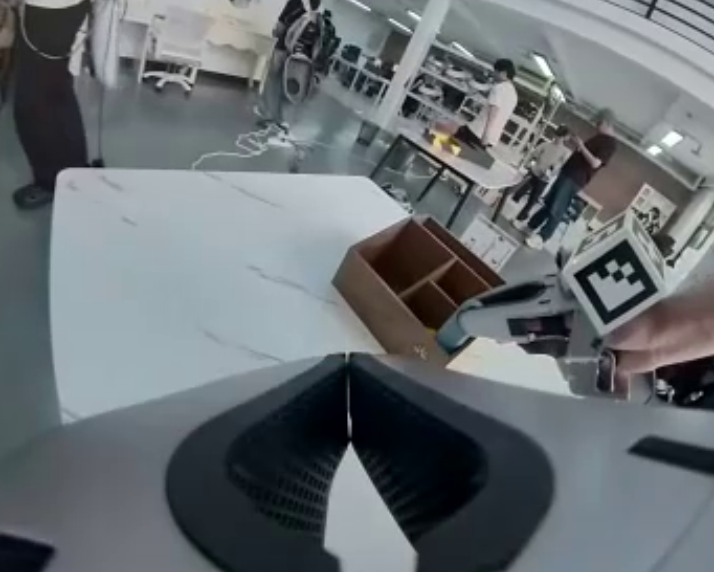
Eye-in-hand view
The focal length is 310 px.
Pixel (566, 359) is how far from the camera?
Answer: 0.276 metres
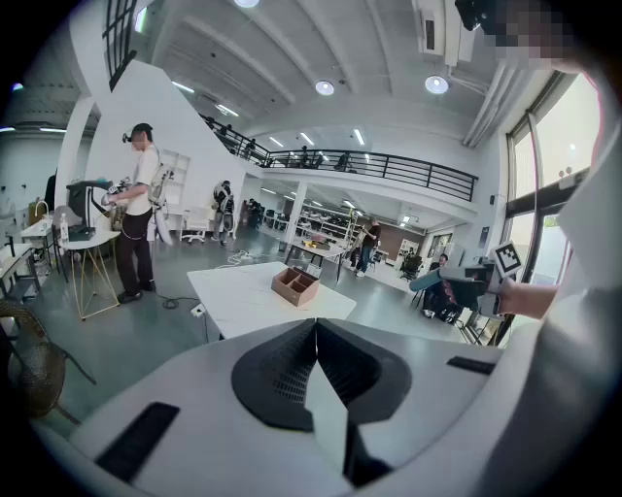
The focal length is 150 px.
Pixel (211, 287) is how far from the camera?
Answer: 0.600 metres
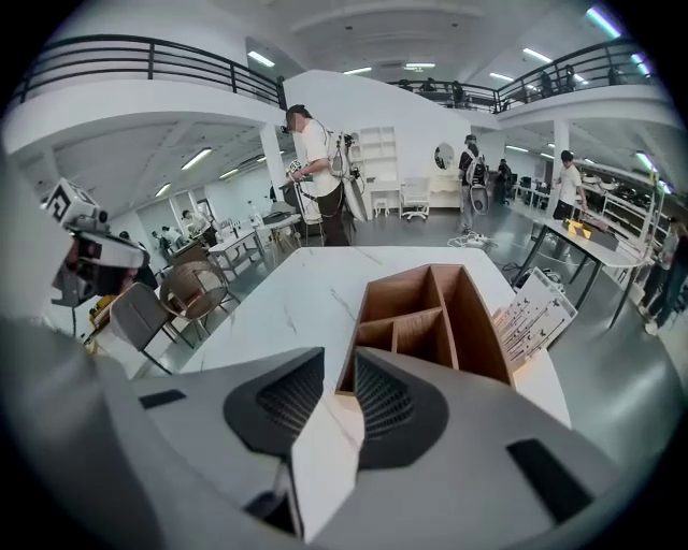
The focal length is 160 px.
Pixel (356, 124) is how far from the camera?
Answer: 2.705 metres
